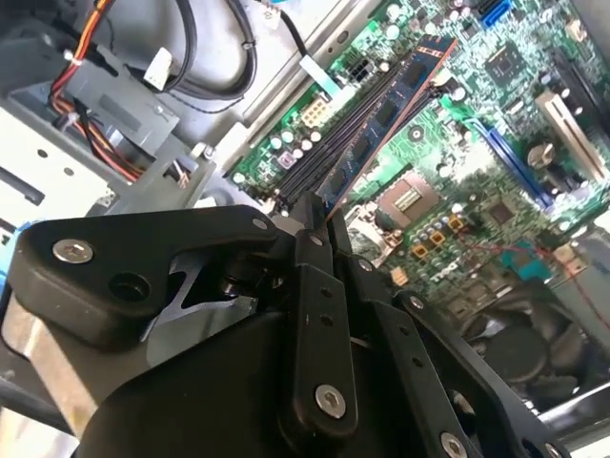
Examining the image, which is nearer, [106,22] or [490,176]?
[106,22]

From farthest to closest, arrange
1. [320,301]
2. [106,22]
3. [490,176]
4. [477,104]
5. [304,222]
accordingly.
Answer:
[490,176] → [477,104] → [106,22] → [304,222] → [320,301]

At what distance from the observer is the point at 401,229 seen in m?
0.32

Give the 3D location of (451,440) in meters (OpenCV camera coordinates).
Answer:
(0.025, 0.036, 0.064)

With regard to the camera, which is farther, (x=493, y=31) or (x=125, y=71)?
(x=493, y=31)

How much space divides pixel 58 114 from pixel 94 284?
8.90 inches

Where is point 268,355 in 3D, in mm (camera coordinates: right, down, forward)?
(-7, 25, 75)

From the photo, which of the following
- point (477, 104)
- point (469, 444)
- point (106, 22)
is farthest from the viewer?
point (477, 104)

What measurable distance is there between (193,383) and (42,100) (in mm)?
262

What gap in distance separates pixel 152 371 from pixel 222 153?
24.5 centimetres

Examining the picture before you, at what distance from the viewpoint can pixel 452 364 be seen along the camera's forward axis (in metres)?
0.10

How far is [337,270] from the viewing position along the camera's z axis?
0.12 m

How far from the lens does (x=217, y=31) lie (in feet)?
0.85

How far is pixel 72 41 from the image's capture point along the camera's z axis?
0.710ft

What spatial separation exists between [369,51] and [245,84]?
8.8 cm

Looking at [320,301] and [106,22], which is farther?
[106,22]

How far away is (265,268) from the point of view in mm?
110

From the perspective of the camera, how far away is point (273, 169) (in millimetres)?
291

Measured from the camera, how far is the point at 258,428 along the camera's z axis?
61 millimetres

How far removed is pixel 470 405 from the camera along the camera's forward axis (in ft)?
0.30

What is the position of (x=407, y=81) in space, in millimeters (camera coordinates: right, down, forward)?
(39, -55, 140)

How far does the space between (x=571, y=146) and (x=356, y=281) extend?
0.25m
